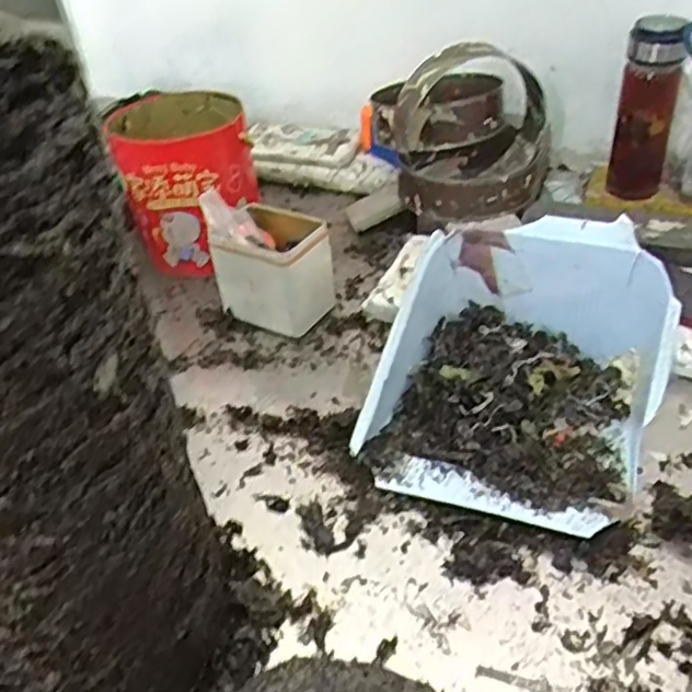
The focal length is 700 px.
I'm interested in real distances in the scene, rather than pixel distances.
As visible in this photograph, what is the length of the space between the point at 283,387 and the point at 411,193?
0.29 meters

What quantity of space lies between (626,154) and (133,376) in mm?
719

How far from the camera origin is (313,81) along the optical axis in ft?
3.49

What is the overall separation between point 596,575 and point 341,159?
2.216ft

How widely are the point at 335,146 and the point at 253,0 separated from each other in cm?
25.0

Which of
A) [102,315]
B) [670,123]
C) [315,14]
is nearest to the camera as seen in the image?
[102,315]

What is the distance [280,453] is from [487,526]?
20.4 cm

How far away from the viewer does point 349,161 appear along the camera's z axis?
100.5cm

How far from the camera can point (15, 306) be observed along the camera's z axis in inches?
10.01

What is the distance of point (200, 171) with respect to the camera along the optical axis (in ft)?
2.65

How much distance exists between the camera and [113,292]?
30.2 centimetres

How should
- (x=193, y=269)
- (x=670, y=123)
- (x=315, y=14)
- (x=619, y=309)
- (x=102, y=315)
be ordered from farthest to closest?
(x=315, y=14)
(x=193, y=269)
(x=670, y=123)
(x=619, y=309)
(x=102, y=315)

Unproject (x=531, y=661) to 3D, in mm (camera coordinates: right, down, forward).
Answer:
(128, 218, 484)

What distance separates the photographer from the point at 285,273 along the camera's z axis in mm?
732

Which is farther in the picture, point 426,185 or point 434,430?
point 426,185

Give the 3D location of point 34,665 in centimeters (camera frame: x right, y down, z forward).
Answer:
(-16.4, 16.8, 36.8)

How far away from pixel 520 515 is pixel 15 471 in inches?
15.53

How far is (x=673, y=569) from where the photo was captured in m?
0.53

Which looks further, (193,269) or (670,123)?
(193,269)

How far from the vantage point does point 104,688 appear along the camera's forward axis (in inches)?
16.01

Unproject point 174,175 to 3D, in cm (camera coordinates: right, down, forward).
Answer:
(-19.7, -19.6, 80.6)

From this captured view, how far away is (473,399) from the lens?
0.65m

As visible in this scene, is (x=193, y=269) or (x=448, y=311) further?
(x=193, y=269)
